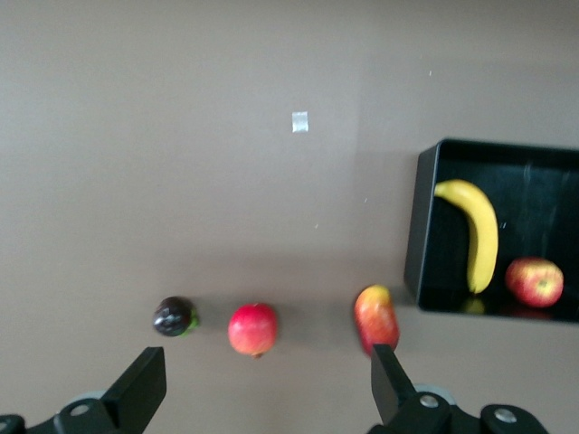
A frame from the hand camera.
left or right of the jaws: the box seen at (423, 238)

right

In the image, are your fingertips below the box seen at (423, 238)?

yes

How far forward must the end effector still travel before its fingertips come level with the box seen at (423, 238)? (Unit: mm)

321

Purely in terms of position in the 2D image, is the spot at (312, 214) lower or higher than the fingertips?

higher

